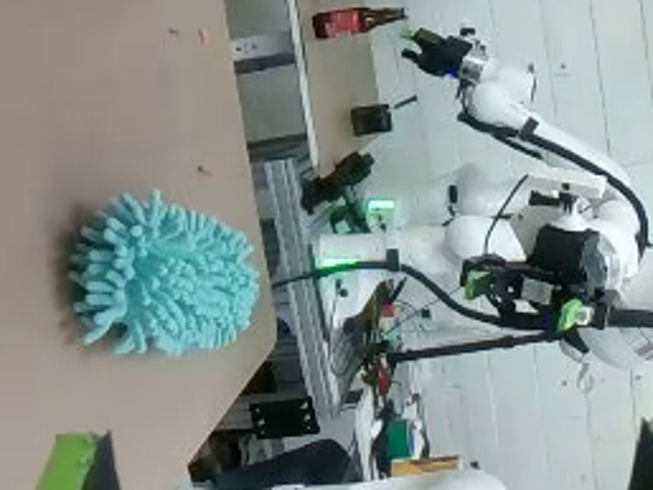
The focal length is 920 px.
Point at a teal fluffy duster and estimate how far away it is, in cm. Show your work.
Location: (166, 278)
Edges: (163, 201), (163, 351)
Span in pixels = 351 - 201 = 150 px
Actual span ≈ 10.4 cm
Distance = focal length × actual span / span in pixels = 920 × 10.4 / 150 = 63.8 cm
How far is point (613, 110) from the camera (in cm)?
303.2
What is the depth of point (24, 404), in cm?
50.0
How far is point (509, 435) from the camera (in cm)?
319.2
